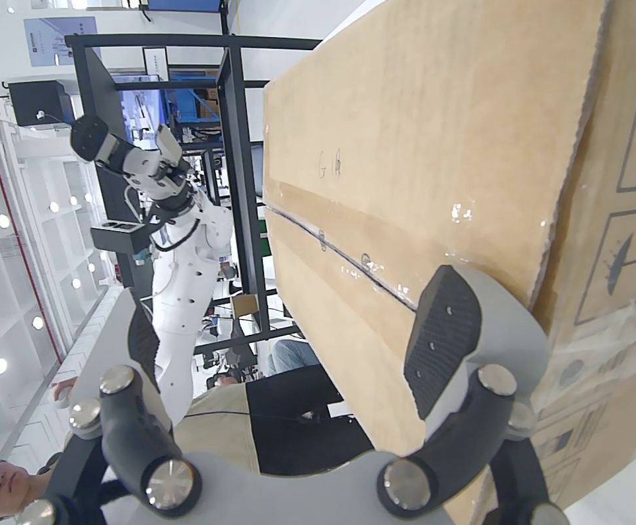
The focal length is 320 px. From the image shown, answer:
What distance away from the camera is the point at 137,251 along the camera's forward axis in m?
0.386

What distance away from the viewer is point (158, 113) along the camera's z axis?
3473 millimetres

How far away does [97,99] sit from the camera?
2.264 feet

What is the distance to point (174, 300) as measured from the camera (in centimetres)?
54.6

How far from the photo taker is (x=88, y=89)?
25.55 inches
